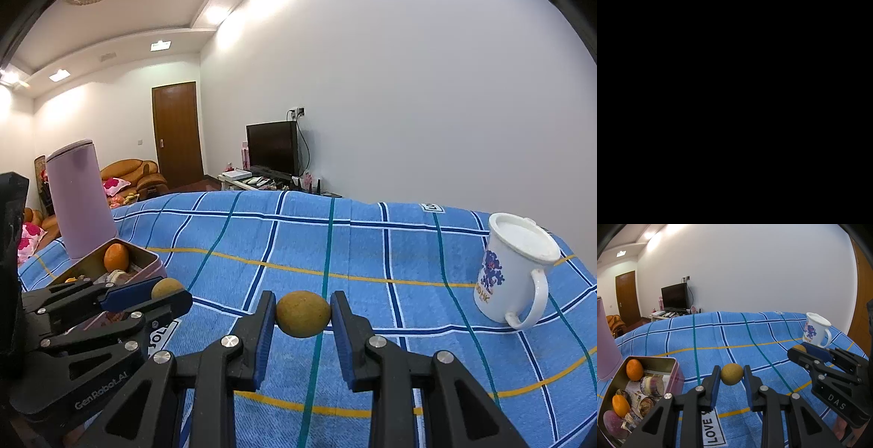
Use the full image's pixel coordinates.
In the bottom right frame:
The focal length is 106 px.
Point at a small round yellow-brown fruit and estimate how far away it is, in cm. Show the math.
Pixel: (732, 374)
Opposite edges: (731, 363), (733, 385)
Size in the image = sqrt((733 - 731)**2 + (385 - 363)**2) = 22 px
Real size ~ 2.4 cm
Depth = focal length * real size / size in the image = 106 * 2.4 / 22 = 11.6 cm
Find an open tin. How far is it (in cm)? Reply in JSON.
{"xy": [669, 362], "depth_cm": 17.1}
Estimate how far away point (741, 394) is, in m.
0.16
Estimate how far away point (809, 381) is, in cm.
16.7
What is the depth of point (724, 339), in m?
0.28
